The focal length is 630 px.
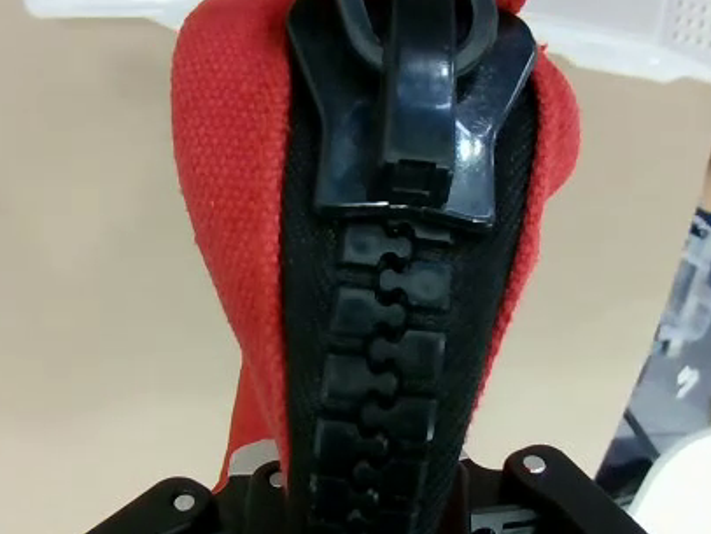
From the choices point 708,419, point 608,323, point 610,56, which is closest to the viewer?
point 610,56

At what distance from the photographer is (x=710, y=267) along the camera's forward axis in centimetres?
178.8

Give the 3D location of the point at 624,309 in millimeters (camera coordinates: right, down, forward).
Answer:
(237, 39, 528)

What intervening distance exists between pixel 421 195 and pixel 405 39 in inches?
0.71

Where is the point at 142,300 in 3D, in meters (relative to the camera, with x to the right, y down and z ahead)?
(-0.139, 0.023, 0.402)

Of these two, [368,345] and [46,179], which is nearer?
[368,345]

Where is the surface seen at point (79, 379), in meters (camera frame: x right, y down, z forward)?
(-0.193, 0.081, 0.416)

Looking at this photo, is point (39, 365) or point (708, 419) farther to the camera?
point (708, 419)

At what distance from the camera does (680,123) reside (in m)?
0.457

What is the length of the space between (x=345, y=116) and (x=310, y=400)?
0.109ft

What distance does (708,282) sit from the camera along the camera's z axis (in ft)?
5.911

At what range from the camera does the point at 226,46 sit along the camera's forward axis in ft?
0.248

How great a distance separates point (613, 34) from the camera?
0.398 metres

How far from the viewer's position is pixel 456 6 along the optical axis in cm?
7.6

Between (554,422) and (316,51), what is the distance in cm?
55.9

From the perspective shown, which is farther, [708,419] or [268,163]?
[708,419]

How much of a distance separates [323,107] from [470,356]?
3.3 cm

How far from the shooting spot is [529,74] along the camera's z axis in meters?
0.077

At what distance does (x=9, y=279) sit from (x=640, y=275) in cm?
49.1

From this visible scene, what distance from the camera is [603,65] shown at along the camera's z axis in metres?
0.332

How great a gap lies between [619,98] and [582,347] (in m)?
0.218

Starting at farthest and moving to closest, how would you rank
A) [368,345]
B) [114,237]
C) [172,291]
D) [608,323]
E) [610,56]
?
[608,323] > [172,291] > [114,237] > [610,56] > [368,345]

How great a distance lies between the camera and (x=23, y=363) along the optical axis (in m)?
0.399
